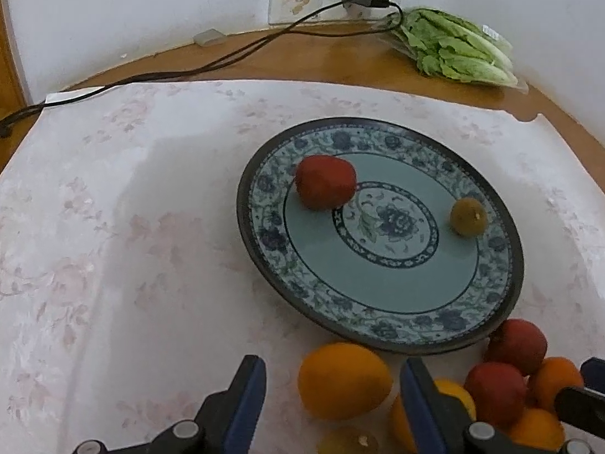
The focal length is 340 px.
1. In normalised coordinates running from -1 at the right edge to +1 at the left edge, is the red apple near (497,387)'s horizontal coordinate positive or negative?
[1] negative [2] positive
[1]
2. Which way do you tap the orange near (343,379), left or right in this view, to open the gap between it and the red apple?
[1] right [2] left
[2]
